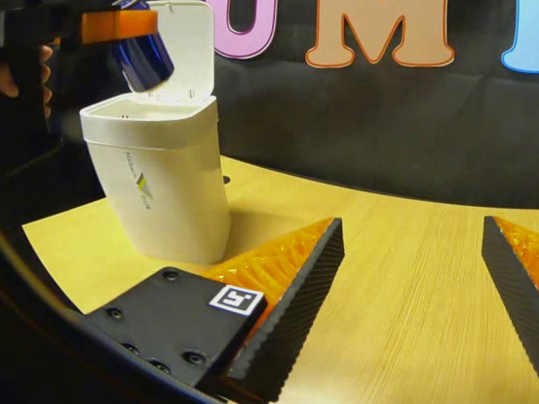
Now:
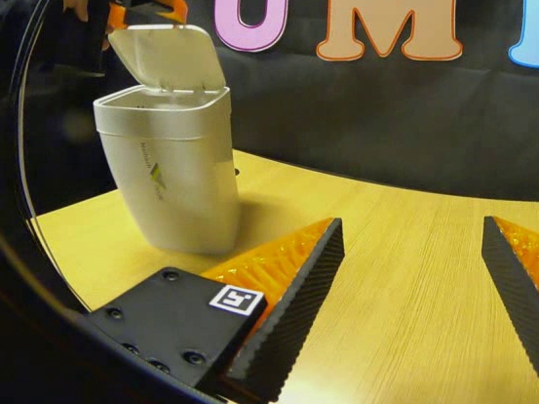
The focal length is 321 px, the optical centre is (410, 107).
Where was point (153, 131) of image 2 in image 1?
[139, 140]
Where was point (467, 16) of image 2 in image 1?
[459, 20]
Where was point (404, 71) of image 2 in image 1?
[396, 78]
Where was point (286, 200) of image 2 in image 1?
[277, 208]
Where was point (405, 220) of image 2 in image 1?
[397, 229]
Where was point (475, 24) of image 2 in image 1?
[467, 29]
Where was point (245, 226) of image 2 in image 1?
[235, 234]
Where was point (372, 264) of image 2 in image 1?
[367, 268]
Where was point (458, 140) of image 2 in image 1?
[451, 146]
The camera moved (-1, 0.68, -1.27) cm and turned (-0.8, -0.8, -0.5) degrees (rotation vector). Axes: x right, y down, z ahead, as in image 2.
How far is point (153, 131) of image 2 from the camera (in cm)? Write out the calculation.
Same point in image 1: (139, 140)
Lens distortion: too large to triangulate
Depth by eye ≈ 29.3 cm
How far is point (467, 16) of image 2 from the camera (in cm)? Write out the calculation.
Same point in image 1: (459, 20)
Lens distortion: too large to triangulate
Depth by eye ≈ 67.5 cm
